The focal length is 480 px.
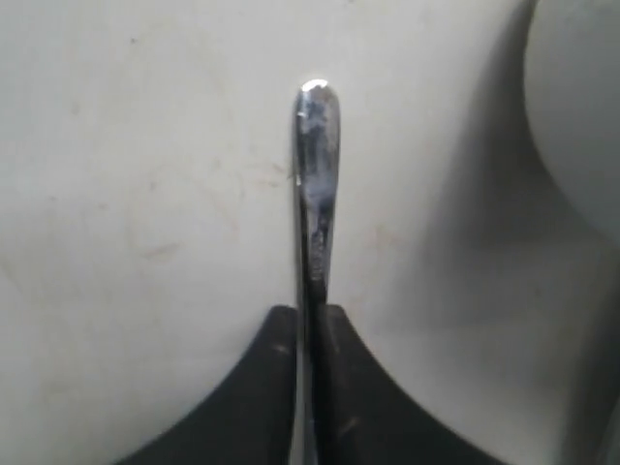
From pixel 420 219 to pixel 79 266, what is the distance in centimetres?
8.1

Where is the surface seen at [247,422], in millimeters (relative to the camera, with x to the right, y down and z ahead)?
(-9, 30, 68)

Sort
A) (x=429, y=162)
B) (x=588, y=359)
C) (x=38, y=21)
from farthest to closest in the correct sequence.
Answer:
1. (x=588, y=359)
2. (x=429, y=162)
3. (x=38, y=21)

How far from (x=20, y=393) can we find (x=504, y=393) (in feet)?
0.427

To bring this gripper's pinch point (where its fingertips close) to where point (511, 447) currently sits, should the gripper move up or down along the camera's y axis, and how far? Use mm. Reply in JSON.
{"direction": "down", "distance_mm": 42}

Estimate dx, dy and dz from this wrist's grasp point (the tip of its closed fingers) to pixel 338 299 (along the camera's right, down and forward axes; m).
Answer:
(0.008, -0.010, 0.001)

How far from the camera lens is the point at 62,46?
9.2 centimetres

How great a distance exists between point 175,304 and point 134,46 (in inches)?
2.27

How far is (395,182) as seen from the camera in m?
0.116

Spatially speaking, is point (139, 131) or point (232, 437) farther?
point (139, 131)

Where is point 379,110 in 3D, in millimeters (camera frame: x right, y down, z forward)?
(16, -23, 109)

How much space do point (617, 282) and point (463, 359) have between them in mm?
49

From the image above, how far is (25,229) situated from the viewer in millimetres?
101

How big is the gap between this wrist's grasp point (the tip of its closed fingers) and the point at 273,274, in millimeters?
19

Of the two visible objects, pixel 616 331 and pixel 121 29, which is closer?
pixel 121 29

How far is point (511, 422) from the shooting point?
0.149m

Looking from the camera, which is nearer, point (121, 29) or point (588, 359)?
point (121, 29)

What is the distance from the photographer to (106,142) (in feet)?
0.325

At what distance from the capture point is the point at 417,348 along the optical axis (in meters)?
0.133

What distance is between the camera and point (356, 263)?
12.0 centimetres

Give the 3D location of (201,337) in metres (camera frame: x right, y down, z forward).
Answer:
(-0.026, 0.031, 0.117)

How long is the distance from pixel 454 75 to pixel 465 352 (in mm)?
77

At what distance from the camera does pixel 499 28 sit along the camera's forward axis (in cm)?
10.8

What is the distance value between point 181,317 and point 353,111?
63 mm

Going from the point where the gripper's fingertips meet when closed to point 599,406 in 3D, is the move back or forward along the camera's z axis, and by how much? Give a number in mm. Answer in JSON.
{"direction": "forward", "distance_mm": 32}

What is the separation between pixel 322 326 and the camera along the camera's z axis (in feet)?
0.339

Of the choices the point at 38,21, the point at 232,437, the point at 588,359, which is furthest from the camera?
the point at 588,359
